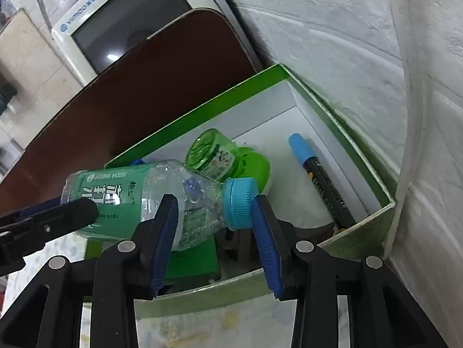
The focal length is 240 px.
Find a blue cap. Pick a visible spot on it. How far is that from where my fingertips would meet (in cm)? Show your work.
Where the fingertips would meet: pixel (215, 205), depth ≈ 12.9 cm
Blue cap: pixel (241, 202), depth ≈ 11.6 cm
Forward = object depth − fingertip depth = 11.6 − 12.9 = -1.3 cm
Right of the fingertips ≈ 1.2 cm
Down from the fingertips ≈ -0.5 cm
Distance = √(forward² + right² + down²) = √((-1.3)² + 1.2² + (-0.5)²) = 1.8 cm
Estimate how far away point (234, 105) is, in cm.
28.8
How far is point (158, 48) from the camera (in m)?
0.26
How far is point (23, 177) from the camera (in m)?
0.33
